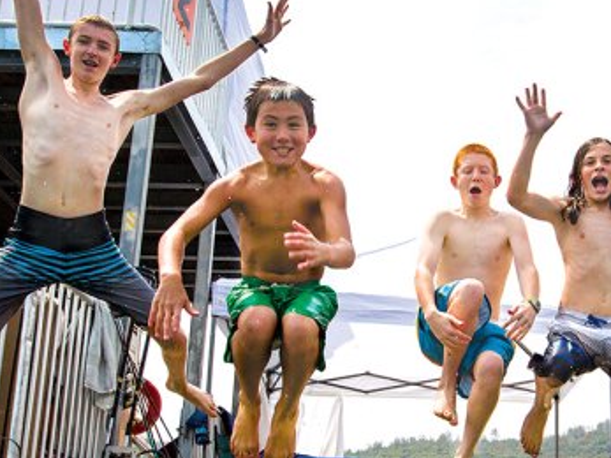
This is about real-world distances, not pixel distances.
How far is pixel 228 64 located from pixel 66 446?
2.25 meters

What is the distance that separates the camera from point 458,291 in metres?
5.00

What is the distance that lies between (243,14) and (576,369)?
808 centimetres

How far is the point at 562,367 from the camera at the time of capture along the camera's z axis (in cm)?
487

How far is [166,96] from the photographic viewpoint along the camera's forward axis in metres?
5.10

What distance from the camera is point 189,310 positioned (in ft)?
13.9

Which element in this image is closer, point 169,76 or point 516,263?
point 516,263

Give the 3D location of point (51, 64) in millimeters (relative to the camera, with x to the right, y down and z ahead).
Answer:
(-1232, -800, 4927)

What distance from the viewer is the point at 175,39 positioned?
8739 mm

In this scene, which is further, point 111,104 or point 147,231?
point 147,231

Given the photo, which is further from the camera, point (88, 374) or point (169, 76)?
point (169, 76)

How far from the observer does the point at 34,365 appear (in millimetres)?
4868

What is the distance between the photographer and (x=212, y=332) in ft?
35.4

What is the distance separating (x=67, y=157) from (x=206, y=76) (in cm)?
78

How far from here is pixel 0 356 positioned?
4.81 meters

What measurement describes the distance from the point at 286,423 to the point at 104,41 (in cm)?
218

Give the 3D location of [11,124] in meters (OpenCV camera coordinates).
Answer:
(-2.87, -1.01, 9.89)

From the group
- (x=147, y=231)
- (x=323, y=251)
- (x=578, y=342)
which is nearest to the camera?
(x=323, y=251)

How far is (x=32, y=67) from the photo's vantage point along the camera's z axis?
16.0 feet

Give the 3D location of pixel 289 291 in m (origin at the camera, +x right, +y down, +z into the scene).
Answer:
(-0.07, 0.30, 4.54)

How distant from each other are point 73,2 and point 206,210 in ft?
17.7

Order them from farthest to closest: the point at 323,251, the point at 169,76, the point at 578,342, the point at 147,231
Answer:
the point at 147,231 > the point at 169,76 > the point at 578,342 > the point at 323,251

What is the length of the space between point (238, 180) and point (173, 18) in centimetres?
436
